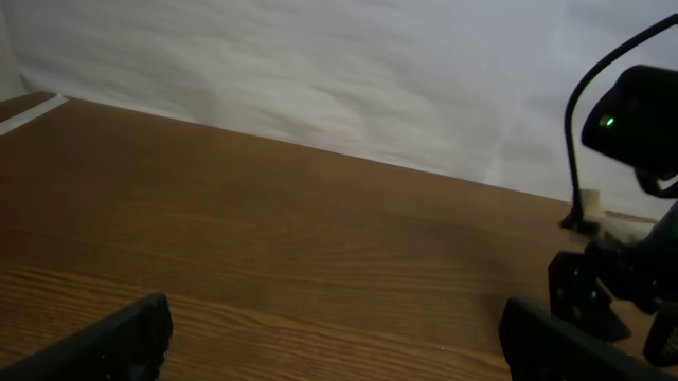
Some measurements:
What depth does the camera see point (159, 206) at, in millimeters? Return JSON. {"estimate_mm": 406}
How far off is point (507, 270) from whoever took this picture, in millimeters? Return JSON. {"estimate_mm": 426}
Quick check: how far is point (163, 64) from point (507, 270), in millimeters? Return JSON. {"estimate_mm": 620}
Along the viewing direction, how far away is point (233, 253), in millimeters? Return JSON. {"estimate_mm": 362}
Camera distance of point (359, 182), in millimeters? Return JSON. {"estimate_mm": 555}
